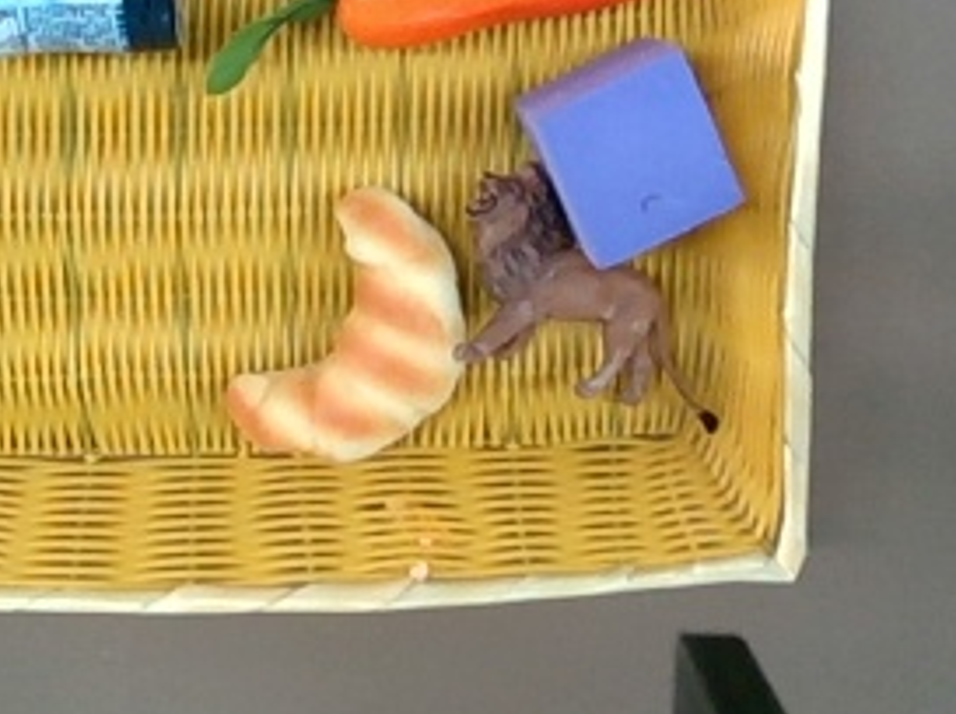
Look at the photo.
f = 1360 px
If this picture were projected onto a screen, which side would the purple cube at column 625, row 131 be on for the audience in front: left or right?
=> right
Held up at the same distance, which would hide a smaller area of the wall behind it, the basket at column 33, row 260 or the purple cube at column 625, row 131?
=> the purple cube
Which way should the purple cube at column 625, row 131 slide to reach the nearer side edge of the photo, left or right?
=> right
If the robot must leave behind whichever item appears nearer the bottom of the photo, which of the purple cube at column 625, row 131 or the striped croissant toy does it take?
=> the purple cube
Which of the purple cube at column 625, row 131 or the basket at column 33, row 260 would be the wrong answer to 'which is bigger in real life?'
=> the purple cube
